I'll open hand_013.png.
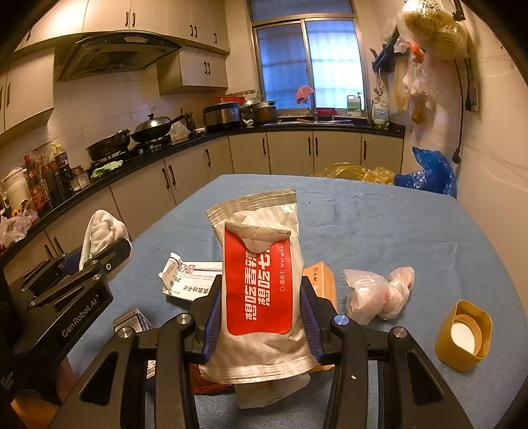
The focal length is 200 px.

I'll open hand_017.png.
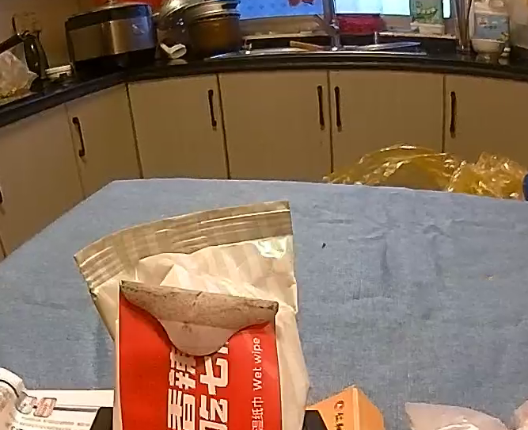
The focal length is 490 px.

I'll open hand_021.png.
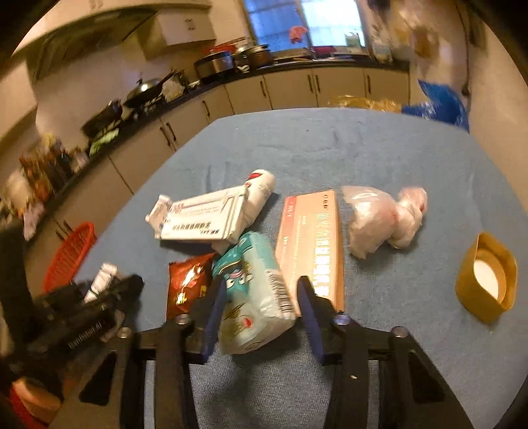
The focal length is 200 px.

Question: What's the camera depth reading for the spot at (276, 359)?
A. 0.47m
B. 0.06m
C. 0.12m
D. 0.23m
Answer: C

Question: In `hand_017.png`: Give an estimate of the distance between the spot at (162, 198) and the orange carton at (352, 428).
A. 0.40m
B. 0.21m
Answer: A

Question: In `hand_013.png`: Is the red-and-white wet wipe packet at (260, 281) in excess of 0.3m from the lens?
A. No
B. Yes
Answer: A

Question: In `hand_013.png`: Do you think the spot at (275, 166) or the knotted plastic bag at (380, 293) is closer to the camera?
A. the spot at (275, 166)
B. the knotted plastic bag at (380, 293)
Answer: B

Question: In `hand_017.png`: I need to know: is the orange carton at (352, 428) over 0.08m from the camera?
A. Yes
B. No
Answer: A

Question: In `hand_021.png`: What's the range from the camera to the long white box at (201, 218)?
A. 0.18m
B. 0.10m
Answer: A

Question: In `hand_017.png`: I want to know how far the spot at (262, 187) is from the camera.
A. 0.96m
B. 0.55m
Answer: B

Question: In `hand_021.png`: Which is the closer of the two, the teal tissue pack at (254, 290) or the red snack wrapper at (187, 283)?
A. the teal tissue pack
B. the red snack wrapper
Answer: A

